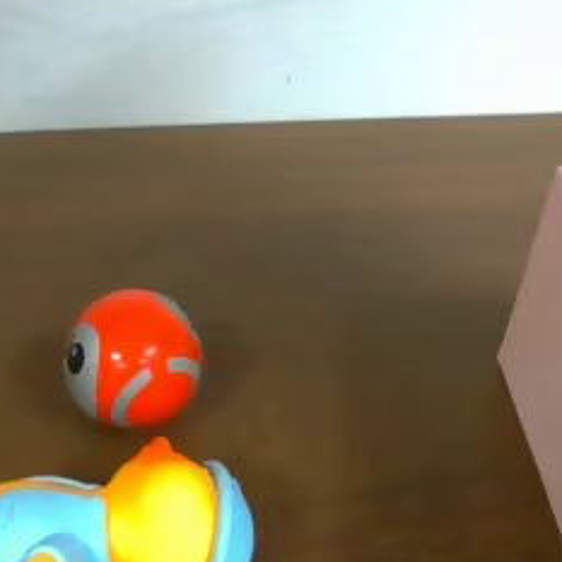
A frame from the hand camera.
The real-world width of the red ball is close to 0.055 m.
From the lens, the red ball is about 0.311 m away.
